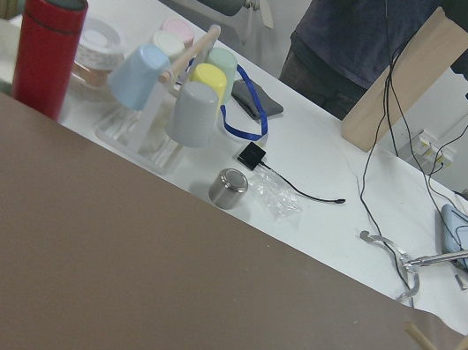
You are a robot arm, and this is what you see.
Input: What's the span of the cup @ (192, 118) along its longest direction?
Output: 10.3 centimetres.
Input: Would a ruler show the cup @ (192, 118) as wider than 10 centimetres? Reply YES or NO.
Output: NO.
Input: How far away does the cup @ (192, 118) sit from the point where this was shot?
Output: 64.5 centimetres.
